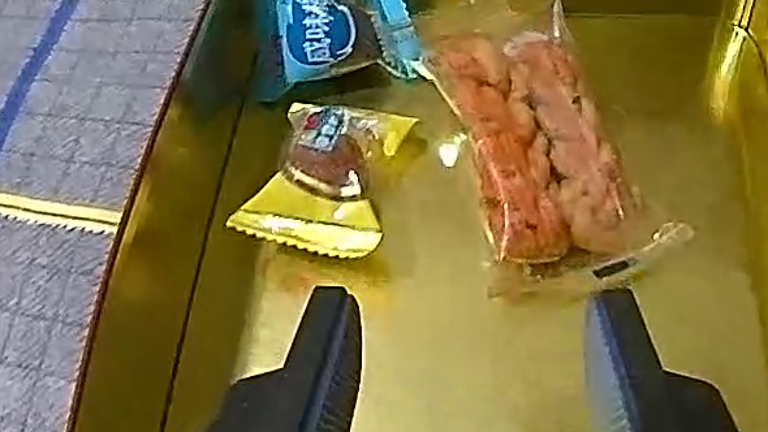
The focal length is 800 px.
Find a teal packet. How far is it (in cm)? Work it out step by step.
Position in the image: (315, 37)
Edges: (262, 33), (408, 13)
Size in pixels = √((408 − 262)² + (33 − 13)²) = 147 px
Real size ≈ 4.8 cm
Distance from the camera = focal length × real size / size in pixels = 800 × 4.8 / 147 = 26.1 cm
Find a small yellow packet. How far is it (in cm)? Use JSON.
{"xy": [315, 207], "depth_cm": 21.0}
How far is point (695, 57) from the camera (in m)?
0.266
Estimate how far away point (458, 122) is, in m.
0.252
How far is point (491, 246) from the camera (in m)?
0.225
